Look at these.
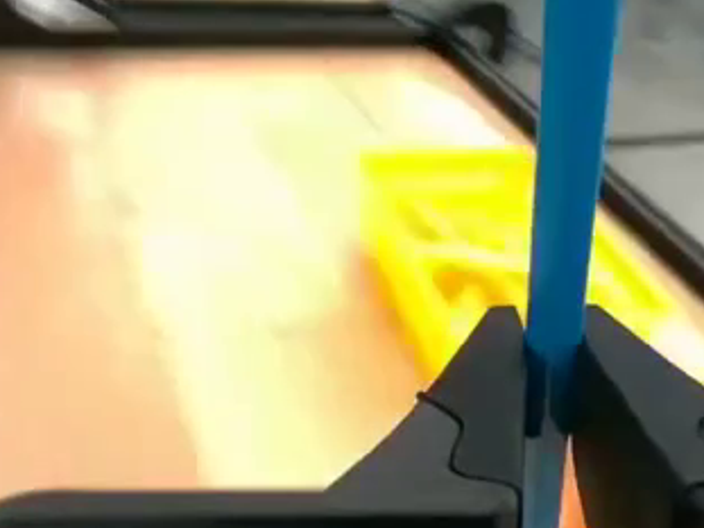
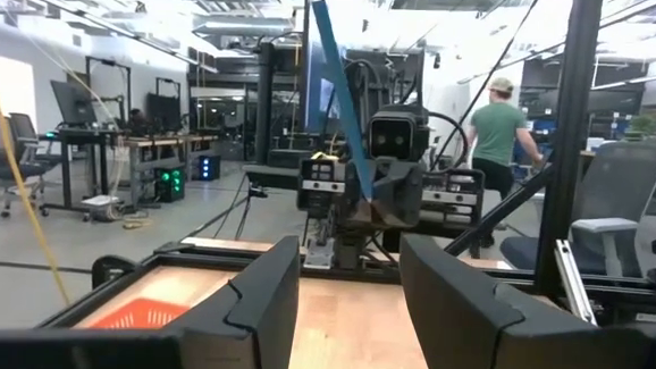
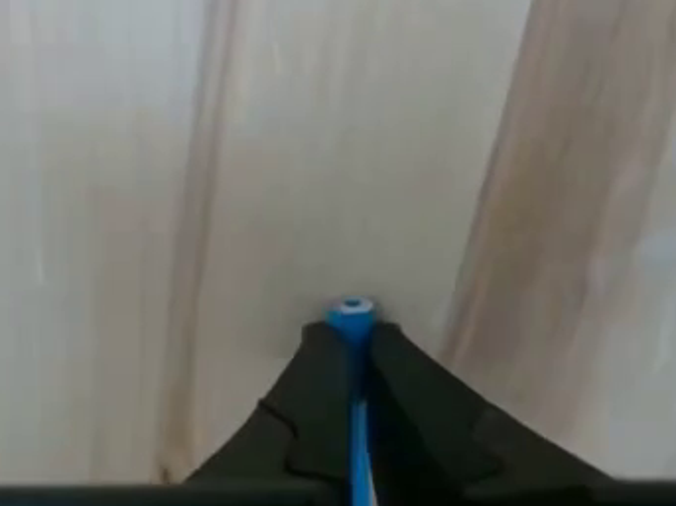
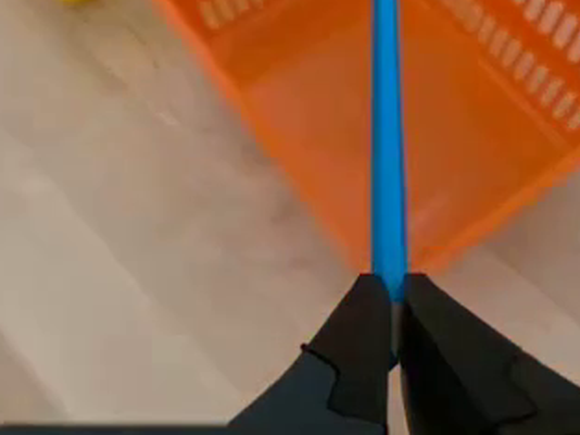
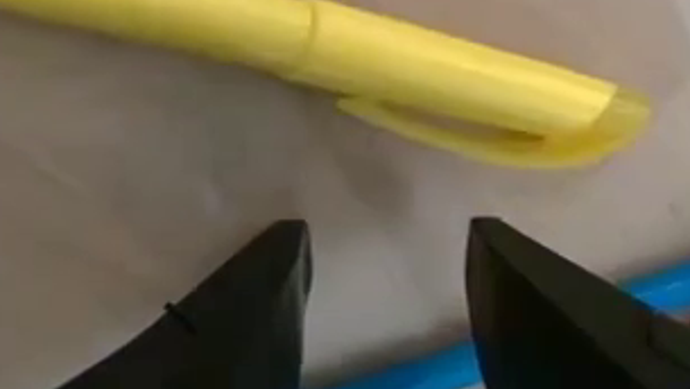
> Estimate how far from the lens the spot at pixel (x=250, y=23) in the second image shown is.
Close to 547.3 cm.
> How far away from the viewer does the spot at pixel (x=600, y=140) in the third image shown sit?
Estimated at 9.4 cm.
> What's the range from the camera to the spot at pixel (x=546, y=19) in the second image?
476.4 cm or so.
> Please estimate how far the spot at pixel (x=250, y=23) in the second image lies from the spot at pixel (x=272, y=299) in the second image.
roughly 603.7 cm
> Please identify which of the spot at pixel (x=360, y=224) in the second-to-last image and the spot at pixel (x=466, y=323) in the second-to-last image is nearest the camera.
The spot at pixel (x=466, y=323) in the second-to-last image is closest.
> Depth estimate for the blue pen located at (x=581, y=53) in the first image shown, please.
It's about 6.9 cm away.
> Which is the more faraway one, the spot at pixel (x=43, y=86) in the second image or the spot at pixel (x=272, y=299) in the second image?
The spot at pixel (x=43, y=86) in the second image lies farther out.
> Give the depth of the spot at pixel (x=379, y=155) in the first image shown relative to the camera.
The camera is 39.4 cm from the spot at pixel (x=379, y=155) in the first image shown.
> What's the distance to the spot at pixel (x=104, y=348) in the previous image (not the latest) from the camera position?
Close to 21.3 cm.
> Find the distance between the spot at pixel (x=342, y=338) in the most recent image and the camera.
12.0 cm from the camera.
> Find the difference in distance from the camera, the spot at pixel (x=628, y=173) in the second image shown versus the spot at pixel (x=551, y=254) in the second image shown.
Close to 105.4 cm.
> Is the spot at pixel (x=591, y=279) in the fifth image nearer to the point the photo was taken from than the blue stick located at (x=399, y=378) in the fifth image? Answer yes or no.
yes
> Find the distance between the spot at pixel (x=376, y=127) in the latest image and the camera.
Roughly 11.2 cm.
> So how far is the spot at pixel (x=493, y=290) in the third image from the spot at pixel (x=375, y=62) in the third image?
That's roughly 3.9 cm.
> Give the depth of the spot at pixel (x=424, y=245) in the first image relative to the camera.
40.1 cm, roughly.
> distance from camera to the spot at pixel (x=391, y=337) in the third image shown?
Close to 9.8 cm.
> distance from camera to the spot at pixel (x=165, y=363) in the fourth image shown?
That's 20.8 cm.
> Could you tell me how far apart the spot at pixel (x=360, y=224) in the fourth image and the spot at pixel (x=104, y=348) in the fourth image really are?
Around 9.9 cm.
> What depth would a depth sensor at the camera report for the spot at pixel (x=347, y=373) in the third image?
Maybe 8.5 cm.
